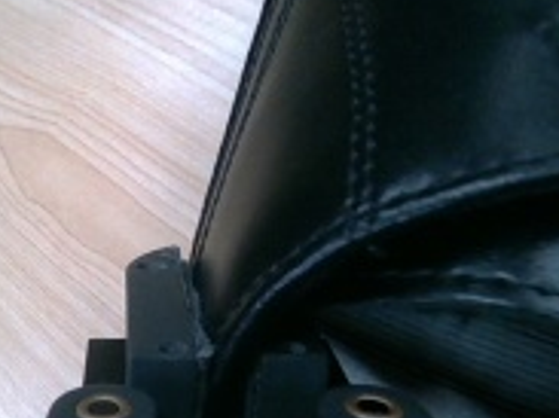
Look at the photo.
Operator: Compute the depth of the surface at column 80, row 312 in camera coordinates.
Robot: 20.3 cm
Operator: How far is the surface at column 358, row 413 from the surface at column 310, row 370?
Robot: 0.8 cm
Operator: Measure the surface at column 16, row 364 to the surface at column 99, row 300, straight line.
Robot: 3.7 cm
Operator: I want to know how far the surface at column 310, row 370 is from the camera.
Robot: 8.0 cm
